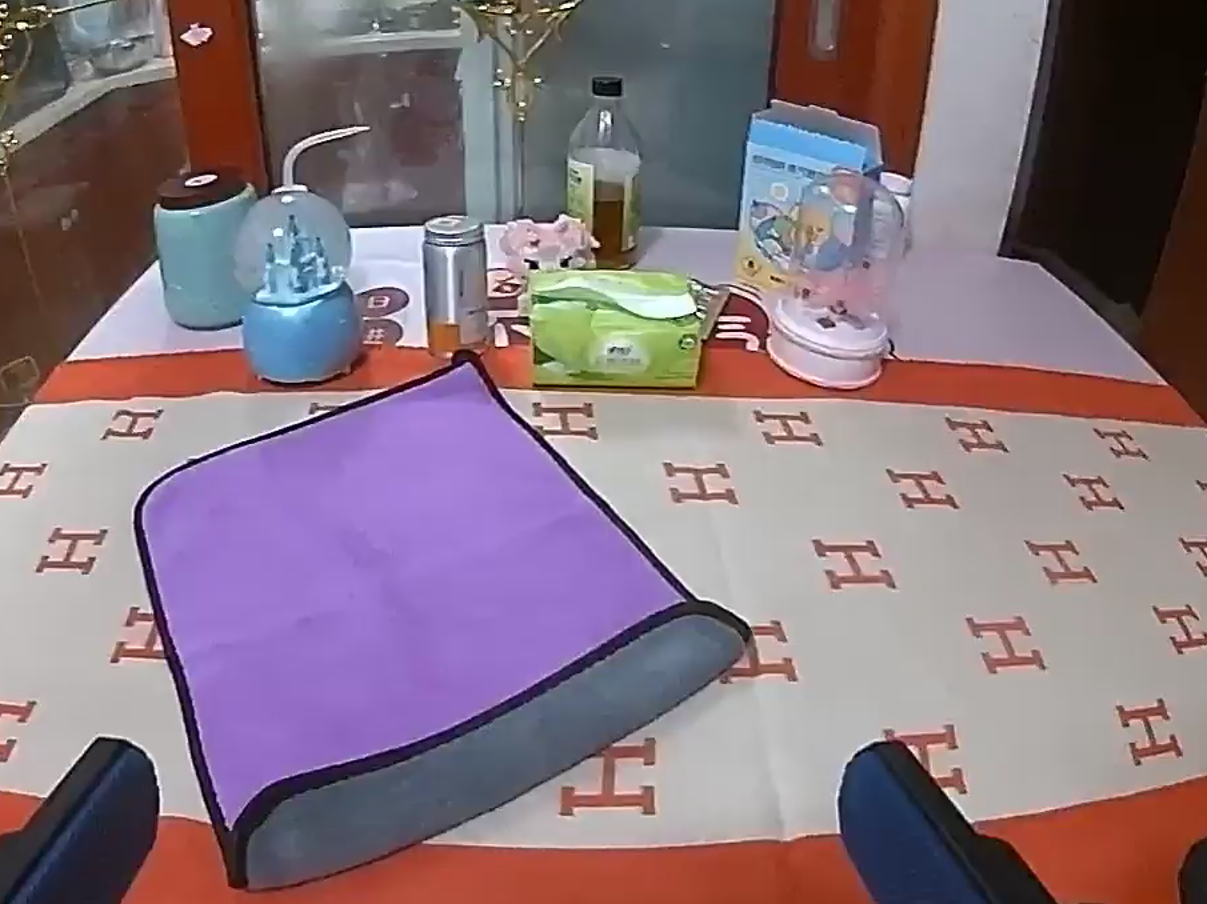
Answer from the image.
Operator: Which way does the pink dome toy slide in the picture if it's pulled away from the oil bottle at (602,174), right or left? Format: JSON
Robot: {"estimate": "right"}
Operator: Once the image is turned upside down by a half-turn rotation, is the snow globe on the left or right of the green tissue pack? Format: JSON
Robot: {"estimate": "right"}
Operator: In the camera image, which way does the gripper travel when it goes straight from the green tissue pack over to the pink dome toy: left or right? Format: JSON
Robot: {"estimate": "right"}
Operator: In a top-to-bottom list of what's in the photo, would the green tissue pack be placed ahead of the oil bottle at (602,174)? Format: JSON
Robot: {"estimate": "no"}
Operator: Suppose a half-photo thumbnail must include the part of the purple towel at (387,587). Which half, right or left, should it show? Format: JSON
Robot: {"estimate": "left"}
